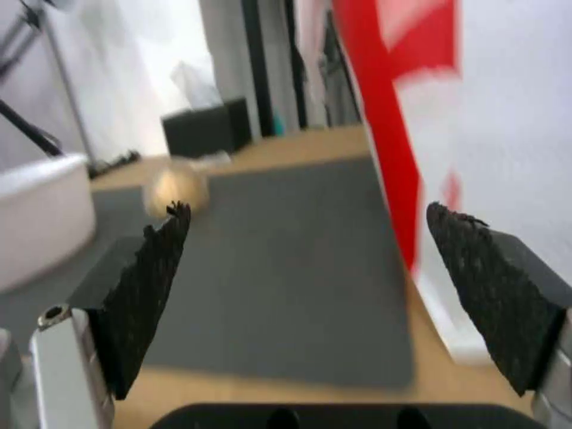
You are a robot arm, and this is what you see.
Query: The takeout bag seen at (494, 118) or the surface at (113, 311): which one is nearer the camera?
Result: the surface at (113, 311)
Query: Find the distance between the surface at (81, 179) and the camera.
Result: 43.9 centimeters
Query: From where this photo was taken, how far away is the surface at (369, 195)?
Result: 41.6 centimeters
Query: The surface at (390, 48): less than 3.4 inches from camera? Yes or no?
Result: no
